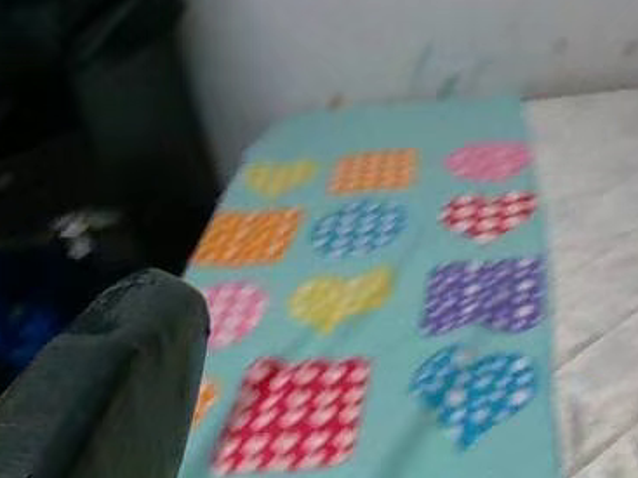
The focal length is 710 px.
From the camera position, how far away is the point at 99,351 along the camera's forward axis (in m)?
0.074

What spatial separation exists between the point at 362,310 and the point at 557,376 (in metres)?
0.238

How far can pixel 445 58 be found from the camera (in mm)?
1284

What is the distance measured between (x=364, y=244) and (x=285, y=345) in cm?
20.8

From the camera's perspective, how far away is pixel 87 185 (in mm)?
1114

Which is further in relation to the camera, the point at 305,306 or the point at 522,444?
the point at 305,306

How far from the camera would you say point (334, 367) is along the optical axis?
72.8 centimetres

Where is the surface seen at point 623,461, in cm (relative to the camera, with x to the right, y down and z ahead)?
(25.4, 18.5, 55.7)

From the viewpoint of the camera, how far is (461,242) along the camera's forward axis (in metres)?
0.886

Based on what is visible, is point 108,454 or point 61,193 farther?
point 61,193

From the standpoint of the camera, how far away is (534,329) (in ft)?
2.354

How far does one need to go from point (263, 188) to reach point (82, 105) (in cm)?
28.2

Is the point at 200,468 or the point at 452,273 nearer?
the point at 200,468

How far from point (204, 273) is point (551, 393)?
1.590 ft

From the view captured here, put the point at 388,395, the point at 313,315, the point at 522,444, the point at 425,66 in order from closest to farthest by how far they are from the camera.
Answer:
the point at 522,444
the point at 388,395
the point at 313,315
the point at 425,66

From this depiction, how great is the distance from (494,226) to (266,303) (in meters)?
0.309

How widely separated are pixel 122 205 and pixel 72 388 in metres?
1.103

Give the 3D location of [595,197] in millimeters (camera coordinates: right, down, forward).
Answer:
(374, -57, 927)

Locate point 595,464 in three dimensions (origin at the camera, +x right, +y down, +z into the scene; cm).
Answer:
(23.1, 18.9, 56.0)

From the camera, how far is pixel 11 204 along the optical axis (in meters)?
1.149

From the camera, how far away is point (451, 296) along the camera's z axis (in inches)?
31.25

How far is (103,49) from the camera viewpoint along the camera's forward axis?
3.271 ft

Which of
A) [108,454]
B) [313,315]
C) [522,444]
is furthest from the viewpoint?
[313,315]
